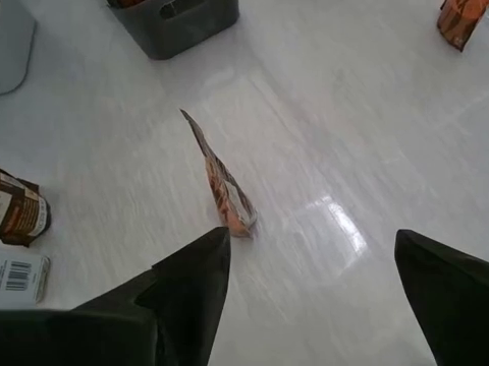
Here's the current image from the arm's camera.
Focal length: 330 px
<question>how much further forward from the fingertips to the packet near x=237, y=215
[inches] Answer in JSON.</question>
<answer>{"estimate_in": 5.3}</answer>
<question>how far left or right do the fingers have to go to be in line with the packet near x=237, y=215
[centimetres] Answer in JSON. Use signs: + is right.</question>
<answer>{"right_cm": -4.6}</answer>
